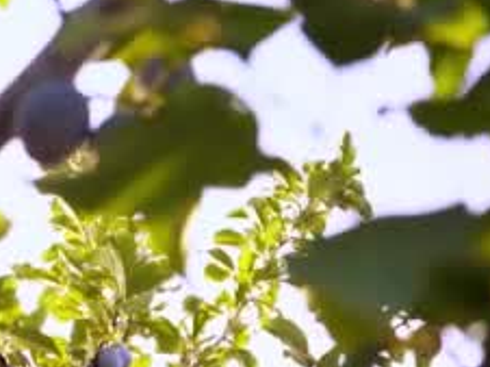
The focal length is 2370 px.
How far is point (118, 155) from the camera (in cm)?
76.3
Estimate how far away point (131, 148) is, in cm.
76.1
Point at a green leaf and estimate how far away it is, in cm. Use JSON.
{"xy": [168, 163], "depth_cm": 77.3}
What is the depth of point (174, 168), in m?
0.772
